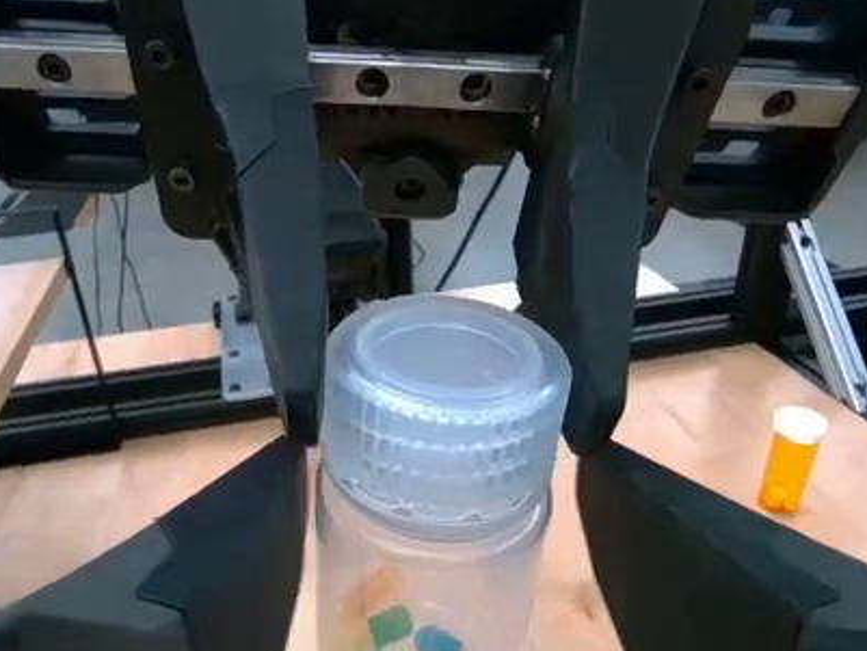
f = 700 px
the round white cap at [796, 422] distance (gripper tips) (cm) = 36.2
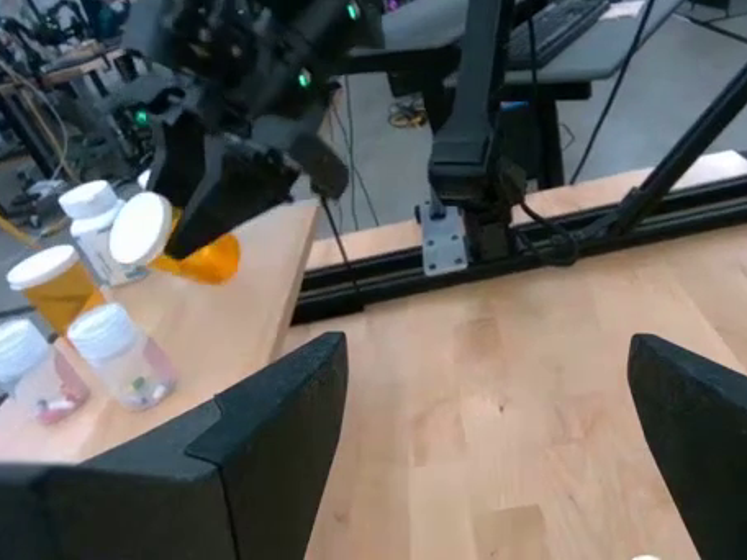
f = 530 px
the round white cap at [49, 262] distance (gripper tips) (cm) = 39.3
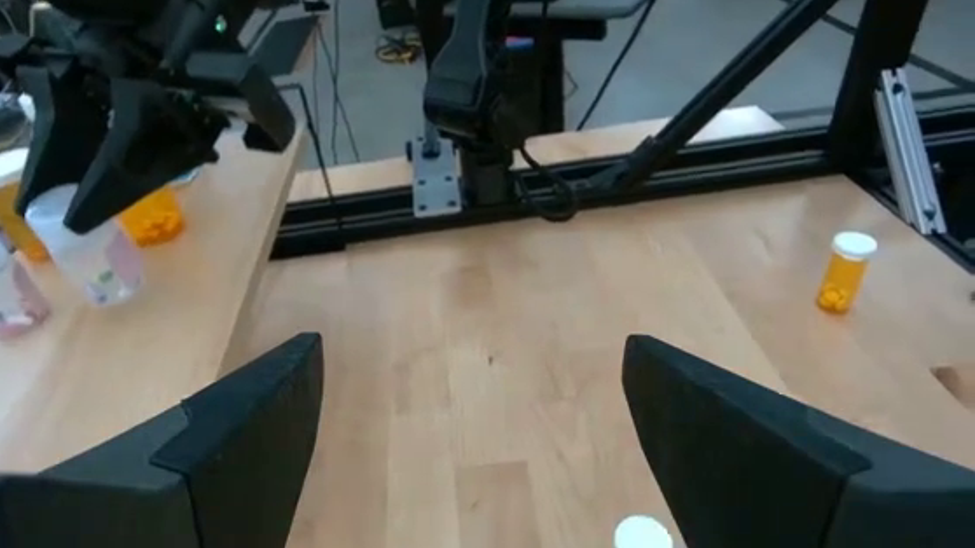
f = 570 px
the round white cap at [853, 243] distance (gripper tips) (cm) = 42.6
